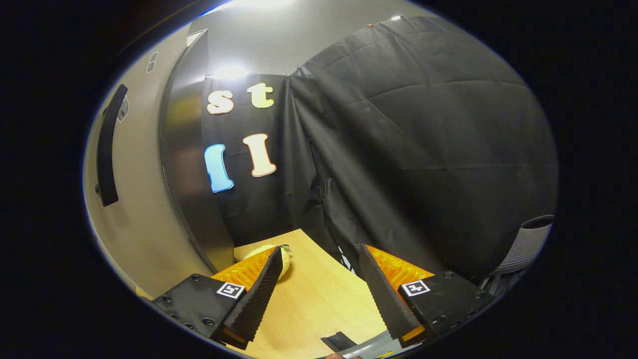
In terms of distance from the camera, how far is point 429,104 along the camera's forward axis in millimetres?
406

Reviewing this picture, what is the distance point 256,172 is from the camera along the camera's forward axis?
933 millimetres

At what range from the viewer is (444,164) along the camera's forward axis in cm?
43.2

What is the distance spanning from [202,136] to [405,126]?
100.5cm

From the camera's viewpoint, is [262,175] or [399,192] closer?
[399,192]

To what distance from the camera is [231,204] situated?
0.806 meters

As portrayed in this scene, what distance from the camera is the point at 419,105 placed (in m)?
0.440

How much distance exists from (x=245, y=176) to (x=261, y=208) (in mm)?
247

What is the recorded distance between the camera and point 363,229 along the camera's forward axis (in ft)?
2.678

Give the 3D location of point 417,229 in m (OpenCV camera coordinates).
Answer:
(0.422, 0.228, 0.571)

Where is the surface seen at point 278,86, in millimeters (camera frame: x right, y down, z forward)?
(-348, -922, 1070)

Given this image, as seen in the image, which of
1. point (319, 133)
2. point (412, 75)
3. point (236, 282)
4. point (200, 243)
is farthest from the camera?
point (319, 133)

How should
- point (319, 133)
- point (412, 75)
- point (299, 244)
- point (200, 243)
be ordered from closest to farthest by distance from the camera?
point (200, 243)
point (412, 75)
point (299, 244)
point (319, 133)

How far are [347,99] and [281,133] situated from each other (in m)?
0.563

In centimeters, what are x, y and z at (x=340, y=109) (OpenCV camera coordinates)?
(10.9, -43.8, 75.0)

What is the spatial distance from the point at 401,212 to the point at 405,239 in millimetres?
149

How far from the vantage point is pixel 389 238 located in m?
0.671

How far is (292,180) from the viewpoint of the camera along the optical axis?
1085 millimetres

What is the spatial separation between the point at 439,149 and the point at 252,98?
1.175 meters

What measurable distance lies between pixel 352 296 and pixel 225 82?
147.4cm

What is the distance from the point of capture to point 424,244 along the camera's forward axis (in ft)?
1.768

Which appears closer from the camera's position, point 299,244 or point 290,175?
point 299,244

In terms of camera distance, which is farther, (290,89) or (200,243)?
(290,89)
